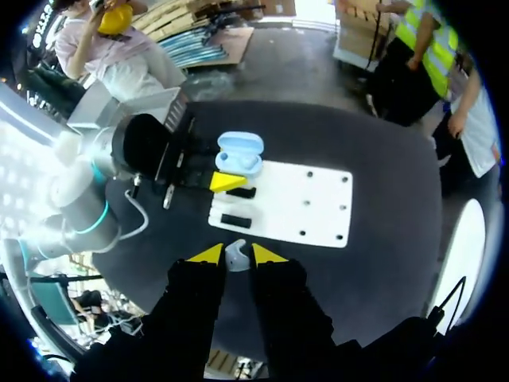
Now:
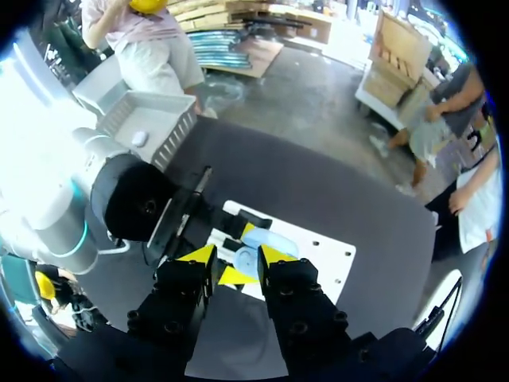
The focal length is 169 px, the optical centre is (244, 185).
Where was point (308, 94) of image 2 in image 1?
[289, 66]
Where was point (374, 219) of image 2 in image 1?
[363, 146]
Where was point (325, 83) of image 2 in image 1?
[303, 53]
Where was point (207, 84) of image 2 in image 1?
[191, 82]
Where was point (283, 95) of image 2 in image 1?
[265, 73]
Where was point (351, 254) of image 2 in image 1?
[348, 179]
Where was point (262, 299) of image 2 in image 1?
[273, 238]
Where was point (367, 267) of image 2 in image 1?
[370, 192]
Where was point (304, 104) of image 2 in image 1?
[287, 76]
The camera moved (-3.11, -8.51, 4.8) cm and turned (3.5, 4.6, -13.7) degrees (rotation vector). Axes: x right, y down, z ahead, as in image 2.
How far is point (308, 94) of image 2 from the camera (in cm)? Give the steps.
In image 1: (289, 66)
Lens distortion: too large to triangulate
Estimated depth ≈ 141.0 cm
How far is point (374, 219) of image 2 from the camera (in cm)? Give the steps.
In image 1: (363, 146)
Lens distortion: too large to triangulate
Estimated depth ≈ 30.4 cm
